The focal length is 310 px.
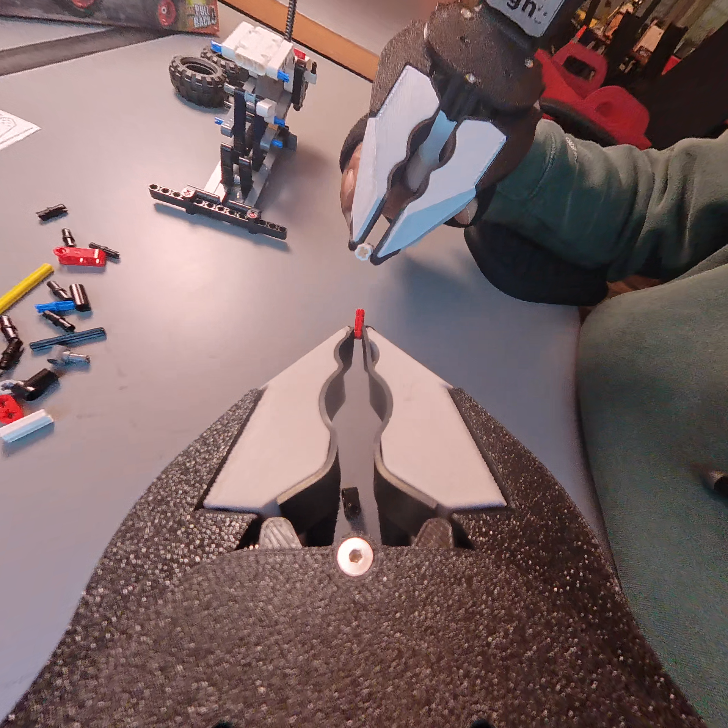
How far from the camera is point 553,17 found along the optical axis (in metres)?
0.157

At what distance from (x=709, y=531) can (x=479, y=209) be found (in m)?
0.220

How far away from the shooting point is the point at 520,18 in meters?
0.166

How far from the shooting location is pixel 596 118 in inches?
29.23

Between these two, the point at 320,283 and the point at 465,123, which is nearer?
the point at 465,123

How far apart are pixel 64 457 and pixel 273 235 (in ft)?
0.642

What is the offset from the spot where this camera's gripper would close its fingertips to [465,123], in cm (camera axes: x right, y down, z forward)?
(5.3, -11.2, 0.7)

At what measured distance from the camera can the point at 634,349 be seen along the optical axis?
238mm

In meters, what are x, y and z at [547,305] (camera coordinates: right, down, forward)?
(0.200, -0.064, 0.334)

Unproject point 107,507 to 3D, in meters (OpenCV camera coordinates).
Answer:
(-0.116, 0.065, 0.137)

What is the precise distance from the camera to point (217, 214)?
23.9cm

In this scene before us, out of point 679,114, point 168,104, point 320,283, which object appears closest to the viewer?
point 320,283

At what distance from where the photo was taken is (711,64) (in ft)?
2.553

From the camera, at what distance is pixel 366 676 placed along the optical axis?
0.040 m

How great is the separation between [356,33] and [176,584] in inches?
29.49

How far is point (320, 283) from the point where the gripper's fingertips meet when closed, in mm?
113

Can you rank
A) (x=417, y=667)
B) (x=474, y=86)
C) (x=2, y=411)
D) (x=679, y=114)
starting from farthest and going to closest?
(x=679, y=114) > (x=474, y=86) > (x=2, y=411) > (x=417, y=667)

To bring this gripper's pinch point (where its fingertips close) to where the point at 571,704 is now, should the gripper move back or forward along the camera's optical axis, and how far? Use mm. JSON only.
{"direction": "back", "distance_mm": 115}

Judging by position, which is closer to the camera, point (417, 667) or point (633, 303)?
point (417, 667)

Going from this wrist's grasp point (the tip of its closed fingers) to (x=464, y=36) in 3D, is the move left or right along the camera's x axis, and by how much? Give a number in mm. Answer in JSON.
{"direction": "right", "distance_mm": 54}

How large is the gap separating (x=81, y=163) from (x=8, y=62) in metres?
0.145

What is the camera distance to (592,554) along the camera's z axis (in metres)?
0.056

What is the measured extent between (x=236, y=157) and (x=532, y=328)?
1.044 feet

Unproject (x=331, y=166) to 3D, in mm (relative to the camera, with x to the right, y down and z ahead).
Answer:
(-37, -222, 343)

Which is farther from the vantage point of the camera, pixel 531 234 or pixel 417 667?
pixel 531 234

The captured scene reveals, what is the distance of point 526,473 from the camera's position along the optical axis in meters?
0.071

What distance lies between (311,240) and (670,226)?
1.124 feet
